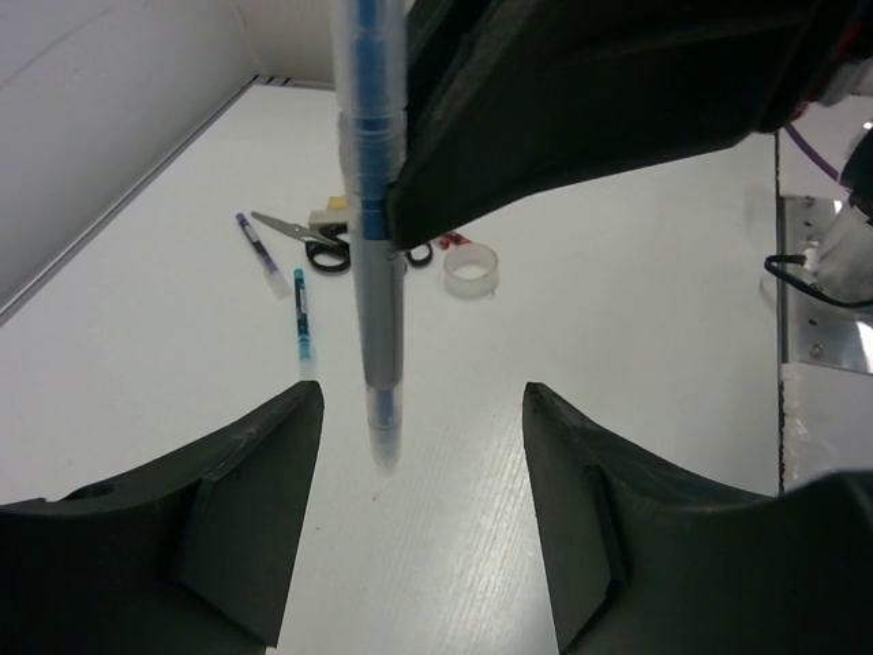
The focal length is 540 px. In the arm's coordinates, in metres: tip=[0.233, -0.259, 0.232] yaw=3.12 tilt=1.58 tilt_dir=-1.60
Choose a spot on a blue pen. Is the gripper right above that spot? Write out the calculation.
Blue pen: pixel (277, 280)
Spot straight below the gripper: (476, 599)
Offset right in the image ≈ -0.180 m
Offset up in the image ≈ 0.290 m
Image right, in the arm's axes = (cos(yaw), sin(yaw)) = (cos(3.12), sin(3.12)) = (-1.000, 0.022)
Image up, in the arm's axes = (-sin(yaw), cos(yaw)) = (-0.022, -1.000)
Move = offset right × image right + offset up × image up = -0.180 × (-1.000, 0.022) + 0.290 × (-0.022, -1.000) = (0.174, -0.294) m
New position = tip + move = (0.233, -0.259) + (0.174, -0.294) = (0.407, -0.553) m
Distance to move = √(0.174² + (-0.294)²) = 0.342 m
Lined up (within 0.02 m)? 0.342 ≥ 0.02, so no
